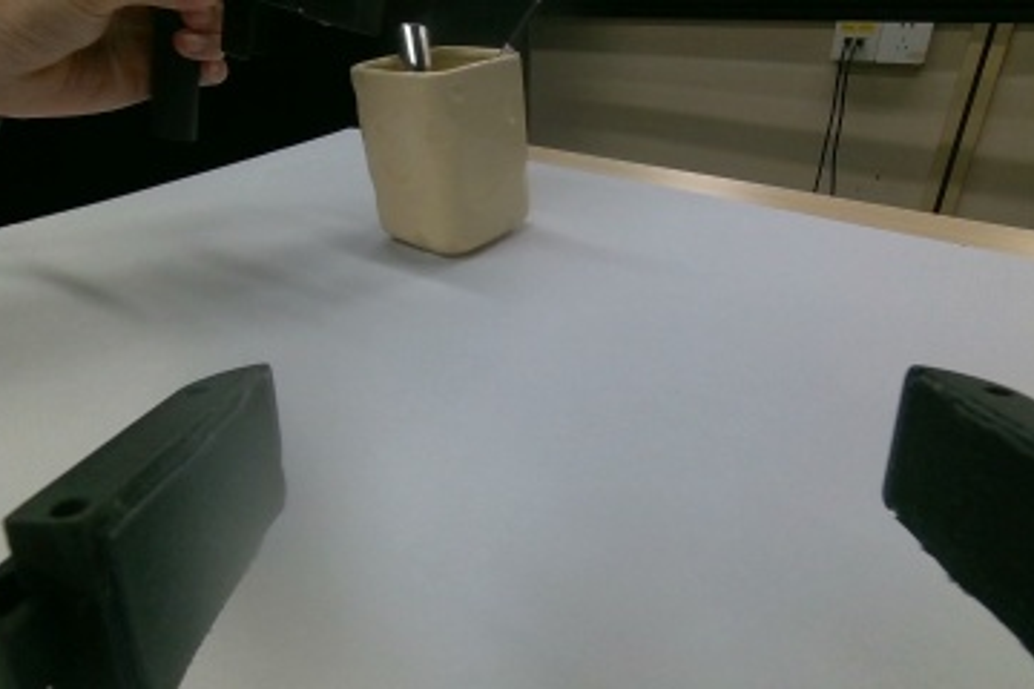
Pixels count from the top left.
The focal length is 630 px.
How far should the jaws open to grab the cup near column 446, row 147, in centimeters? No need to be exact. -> About 10 cm.
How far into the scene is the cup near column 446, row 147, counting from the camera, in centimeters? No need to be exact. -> About 35 cm.
